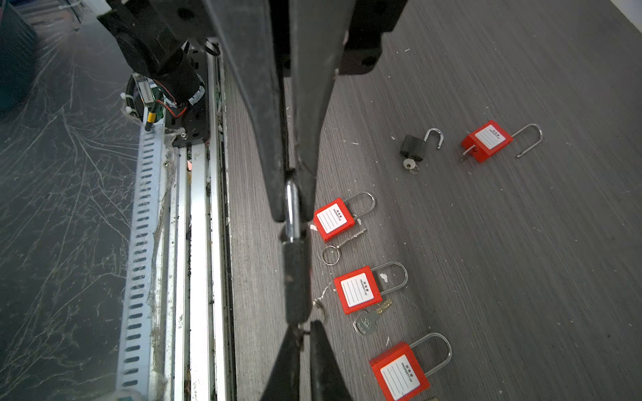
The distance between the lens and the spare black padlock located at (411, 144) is 324 mm.
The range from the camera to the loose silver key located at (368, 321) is 263 mm.
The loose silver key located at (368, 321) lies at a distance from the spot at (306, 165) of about 244 mm.
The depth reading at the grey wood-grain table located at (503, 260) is 274 mm.
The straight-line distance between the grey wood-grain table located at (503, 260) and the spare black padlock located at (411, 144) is 177 mm.
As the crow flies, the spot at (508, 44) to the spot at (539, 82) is 84 mm.
